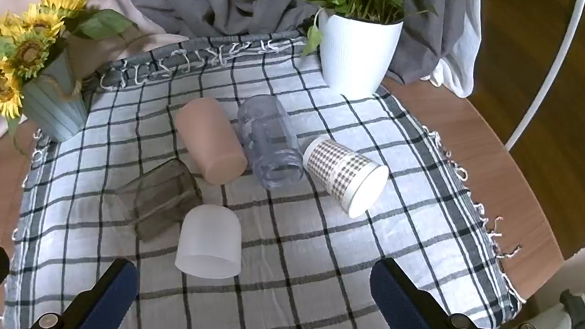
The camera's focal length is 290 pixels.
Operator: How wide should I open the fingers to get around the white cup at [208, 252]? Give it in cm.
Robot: 6.5
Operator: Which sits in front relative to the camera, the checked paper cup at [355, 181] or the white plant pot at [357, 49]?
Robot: checked paper cup
